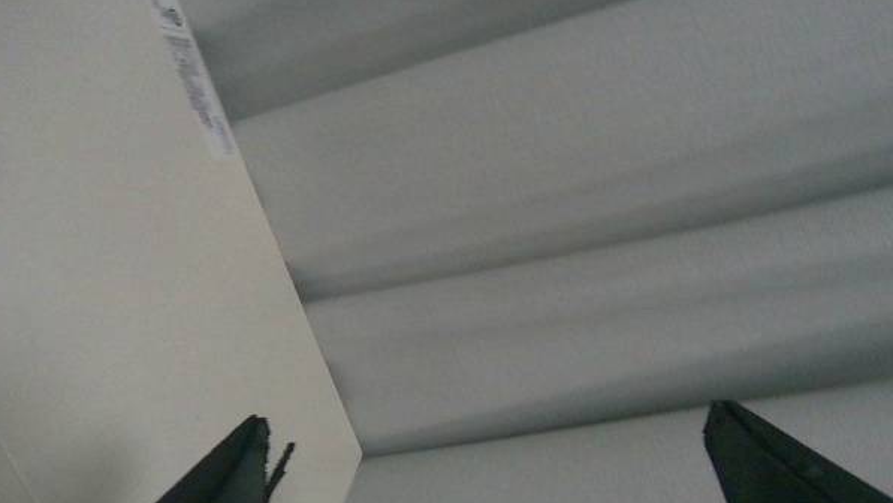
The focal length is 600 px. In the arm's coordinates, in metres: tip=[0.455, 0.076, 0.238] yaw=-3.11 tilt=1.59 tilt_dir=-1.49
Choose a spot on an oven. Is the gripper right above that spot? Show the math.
Oven: pixel (72, 297)
Spot straight below the gripper: below the image
Error right in the image ~ -0.024 m
Error up in the image ~ 0.076 m
Image right, in the arm's axes = (cos(yaw), sin(yaw)) = (cos(-3.11), sin(-3.11)) = (-1.000, -0.032)
Image up, in the arm's axes = (-sin(yaw), cos(yaw)) = (0.032, -1.000)
Move = error right * image right + error up * image up = -0.024 * (-1.000, -0.032) + 0.076 * (0.032, -1.000) = (0.026, -0.075) m
Target = tip + move = (0.455, 0.076) + (0.026, -0.075) = (0.481, 0.001) m
Length of the move = sqrt(0.026**2 + (-0.075)**2) = 0.079 m
Lined up (within 0.02 m)? 0.079 >= 0.02, so no
